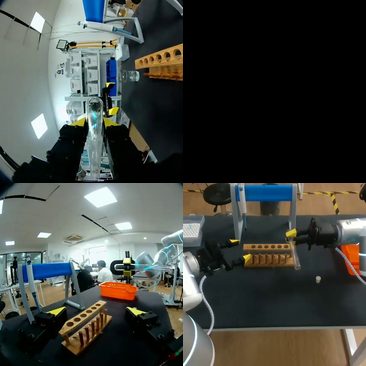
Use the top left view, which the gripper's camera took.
Prompt: Is pixel (x=72, y=33) less than 500 centimetres from the camera? Answer yes or no.
Response: yes

Prompt: Estimate the distance that separates pixel (x=150, y=83) and pixel (x=72, y=33). Report lengths in cm. Roughly is fine. Write numbers in words.
Response: two hundred seventy-eight centimetres

Prompt: Tell me how far it is between pixel (x=157, y=121) and pixel (x=53, y=113). Report lengths in cm. Roughly is fine. Write numbers in words.
Response: three hundred ten centimetres

Prompt: Pixel (x=150, y=83) is how far from the camera in cm? Roughly is fine. Write numbers in words.
Response: twenty-eight centimetres

Prompt: With pixel (x=157, y=121) as zero, what's the depth of pixel (x=53, y=113) in cm? Roughly is fine. Write numbers in words.
Response: two hundred fifty-one centimetres

Prompt: Find the distance between pixel (x=155, y=119) and pixel (x=74, y=33). Report lengths in cm. Roughly is fine. Write numbers in words.
Response: two hundred eighty-seven centimetres

